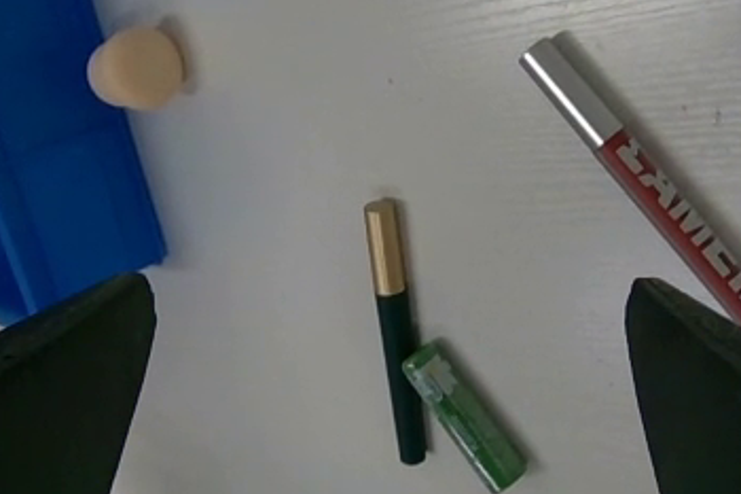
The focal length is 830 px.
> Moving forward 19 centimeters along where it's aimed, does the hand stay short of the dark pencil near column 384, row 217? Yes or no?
no
